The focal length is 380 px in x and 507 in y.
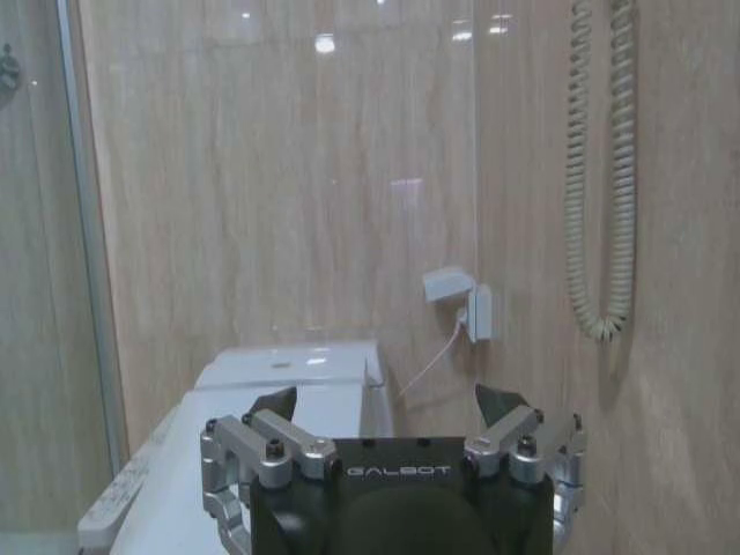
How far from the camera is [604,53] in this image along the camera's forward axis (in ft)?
1.238

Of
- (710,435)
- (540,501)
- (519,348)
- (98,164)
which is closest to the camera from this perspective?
(540,501)

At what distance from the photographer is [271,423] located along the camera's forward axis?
15.0 cm

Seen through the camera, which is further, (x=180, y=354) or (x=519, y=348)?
(x=180, y=354)

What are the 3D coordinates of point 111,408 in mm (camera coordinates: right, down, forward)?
(-776, 276, 1102)

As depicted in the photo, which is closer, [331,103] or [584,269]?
[584,269]

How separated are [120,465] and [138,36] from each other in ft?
3.092

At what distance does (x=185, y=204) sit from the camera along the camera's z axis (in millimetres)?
1048

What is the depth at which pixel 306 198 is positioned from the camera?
1021 mm

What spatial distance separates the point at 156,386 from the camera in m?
1.104

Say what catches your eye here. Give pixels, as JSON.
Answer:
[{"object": "cord", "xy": [622, 176]}]

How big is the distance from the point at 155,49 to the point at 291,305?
66.9 cm

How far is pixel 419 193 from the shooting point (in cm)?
100.1

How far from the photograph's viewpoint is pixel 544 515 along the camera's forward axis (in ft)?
0.414

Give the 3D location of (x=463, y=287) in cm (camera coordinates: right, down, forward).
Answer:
(20.8, 0.5, 87.6)

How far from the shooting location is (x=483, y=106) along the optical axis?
89.4cm

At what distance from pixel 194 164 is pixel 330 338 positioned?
52.1cm

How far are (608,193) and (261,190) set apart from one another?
0.862 meters
